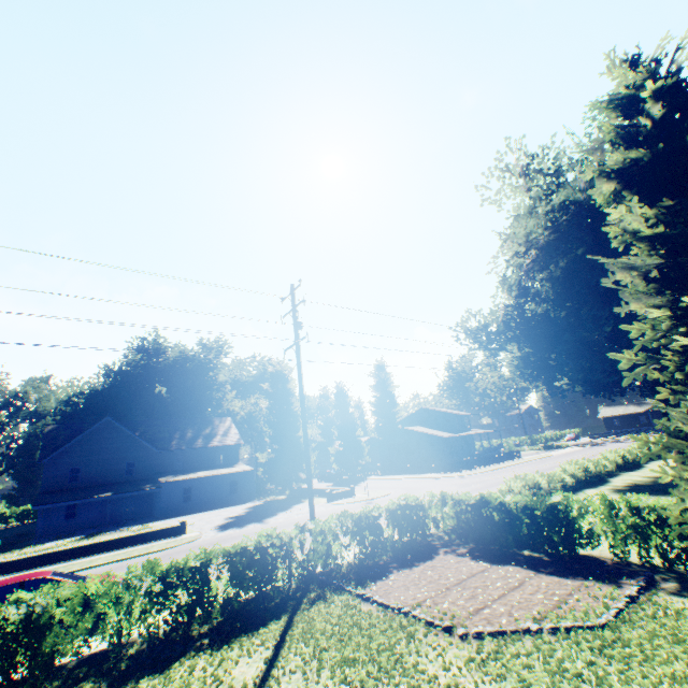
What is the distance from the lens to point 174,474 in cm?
3922

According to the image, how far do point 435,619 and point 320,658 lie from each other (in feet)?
9.35

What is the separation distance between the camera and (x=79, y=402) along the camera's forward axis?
51.9 meters

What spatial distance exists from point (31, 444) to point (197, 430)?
47983 millimetres

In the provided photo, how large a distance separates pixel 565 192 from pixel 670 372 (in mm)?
21885

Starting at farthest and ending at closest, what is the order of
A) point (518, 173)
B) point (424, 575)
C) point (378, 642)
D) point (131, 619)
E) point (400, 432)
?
1. point (400, 432)
2. point (518, 173)
3. point (424, 575)
4. point (131, 619)
5. point (378, 642)

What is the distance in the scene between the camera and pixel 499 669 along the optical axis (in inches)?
237

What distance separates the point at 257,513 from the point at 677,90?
109 feet

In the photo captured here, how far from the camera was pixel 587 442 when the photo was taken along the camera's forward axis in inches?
2616

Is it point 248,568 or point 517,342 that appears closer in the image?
point 248,568

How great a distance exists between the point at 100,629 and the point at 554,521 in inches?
521

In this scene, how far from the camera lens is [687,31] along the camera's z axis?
305 inches

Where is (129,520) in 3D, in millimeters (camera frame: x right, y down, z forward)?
(-22463, 18522, 36031)

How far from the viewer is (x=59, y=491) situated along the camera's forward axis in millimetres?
34344

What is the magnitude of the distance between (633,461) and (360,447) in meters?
36.6

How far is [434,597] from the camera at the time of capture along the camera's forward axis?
30.6 feet

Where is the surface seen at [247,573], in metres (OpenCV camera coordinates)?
(-2.86, 6.81, 10.21)

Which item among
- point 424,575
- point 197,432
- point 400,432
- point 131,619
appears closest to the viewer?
point 131,619

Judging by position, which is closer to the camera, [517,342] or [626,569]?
[626,569]

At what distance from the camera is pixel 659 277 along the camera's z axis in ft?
24.7

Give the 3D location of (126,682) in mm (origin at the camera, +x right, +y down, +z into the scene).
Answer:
(-4524, 7026, 7148)

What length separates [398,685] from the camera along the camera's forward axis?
606cm

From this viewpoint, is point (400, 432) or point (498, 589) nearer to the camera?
point (498, 589)
